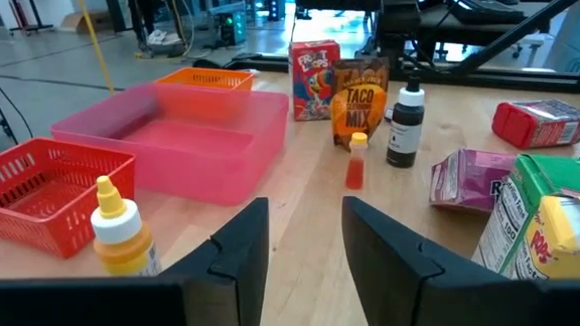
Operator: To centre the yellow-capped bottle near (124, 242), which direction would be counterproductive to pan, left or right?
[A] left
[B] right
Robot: [B] right
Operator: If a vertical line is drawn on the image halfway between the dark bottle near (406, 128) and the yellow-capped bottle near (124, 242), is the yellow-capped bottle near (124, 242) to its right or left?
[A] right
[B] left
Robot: [B] left
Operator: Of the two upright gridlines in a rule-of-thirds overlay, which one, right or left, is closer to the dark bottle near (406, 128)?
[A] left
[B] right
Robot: [B] right
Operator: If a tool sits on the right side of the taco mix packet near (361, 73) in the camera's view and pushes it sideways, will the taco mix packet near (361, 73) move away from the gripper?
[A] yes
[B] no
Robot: [B] no
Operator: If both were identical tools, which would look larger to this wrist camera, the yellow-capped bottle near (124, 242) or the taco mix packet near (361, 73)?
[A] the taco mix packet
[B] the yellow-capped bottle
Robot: [B] the yellow-capped bottle
